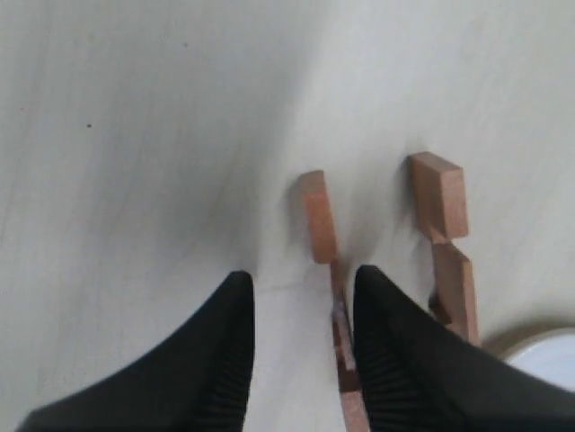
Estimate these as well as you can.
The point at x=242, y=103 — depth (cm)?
12.5 cm, roughly.

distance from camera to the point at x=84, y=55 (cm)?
Depth: 11.9 cm.

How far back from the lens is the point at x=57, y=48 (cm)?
It's about 11.8 cm away.

